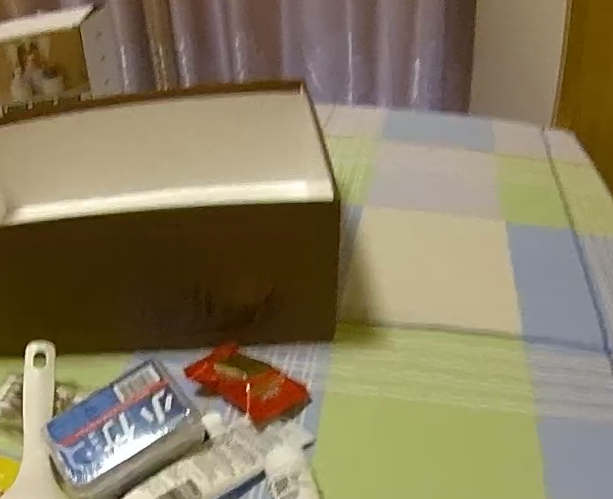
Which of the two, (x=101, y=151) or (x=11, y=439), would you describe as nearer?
(x=11, y=439)

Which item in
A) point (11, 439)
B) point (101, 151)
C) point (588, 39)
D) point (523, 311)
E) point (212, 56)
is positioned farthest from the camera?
point (212, 56)

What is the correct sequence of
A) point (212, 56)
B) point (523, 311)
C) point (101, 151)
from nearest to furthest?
point (523, 311) → point (101, 151) → point (212, 56)

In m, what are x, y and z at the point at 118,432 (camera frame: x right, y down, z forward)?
(-0.103, 0.099, 0.292)

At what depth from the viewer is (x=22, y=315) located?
0.378m

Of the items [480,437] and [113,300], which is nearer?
[480,437]

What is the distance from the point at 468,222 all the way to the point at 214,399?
319 mm

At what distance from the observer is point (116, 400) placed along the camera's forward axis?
307 mm

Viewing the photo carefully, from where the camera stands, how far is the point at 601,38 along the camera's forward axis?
0.695 meters

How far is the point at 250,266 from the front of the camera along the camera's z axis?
37.3cm

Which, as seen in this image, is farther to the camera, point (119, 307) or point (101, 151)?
point (101, 151)

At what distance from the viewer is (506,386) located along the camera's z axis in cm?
38.0

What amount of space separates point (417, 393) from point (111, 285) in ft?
0.716

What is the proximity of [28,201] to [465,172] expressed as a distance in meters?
0.492

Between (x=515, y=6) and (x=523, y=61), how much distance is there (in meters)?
0.133

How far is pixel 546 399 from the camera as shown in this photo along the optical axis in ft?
1.208

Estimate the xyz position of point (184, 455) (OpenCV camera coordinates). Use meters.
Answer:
(-0.069, 0.116, 0.306)

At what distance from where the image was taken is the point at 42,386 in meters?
0.337

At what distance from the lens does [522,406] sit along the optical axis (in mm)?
363

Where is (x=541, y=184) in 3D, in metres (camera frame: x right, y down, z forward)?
(0.275, -0.086, 0.635)

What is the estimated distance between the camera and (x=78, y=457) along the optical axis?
0.921ft

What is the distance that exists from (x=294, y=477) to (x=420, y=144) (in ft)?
1.696

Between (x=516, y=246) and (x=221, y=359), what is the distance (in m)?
0.308
